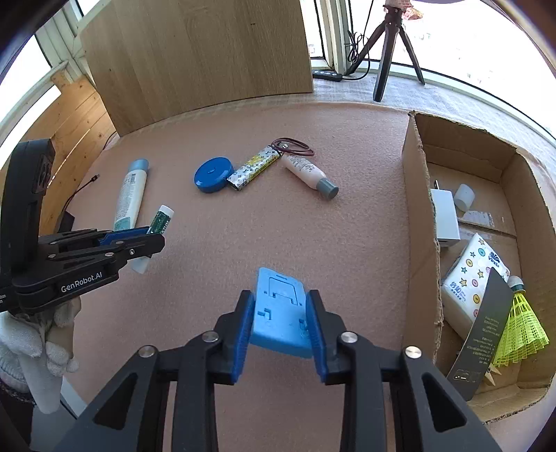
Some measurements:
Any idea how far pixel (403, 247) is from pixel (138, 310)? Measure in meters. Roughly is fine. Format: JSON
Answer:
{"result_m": 0.27}
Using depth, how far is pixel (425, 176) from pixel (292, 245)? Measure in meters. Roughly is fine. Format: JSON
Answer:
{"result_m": 0.13}
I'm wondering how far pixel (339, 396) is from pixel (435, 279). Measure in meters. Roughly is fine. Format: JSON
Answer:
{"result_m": 0.11}
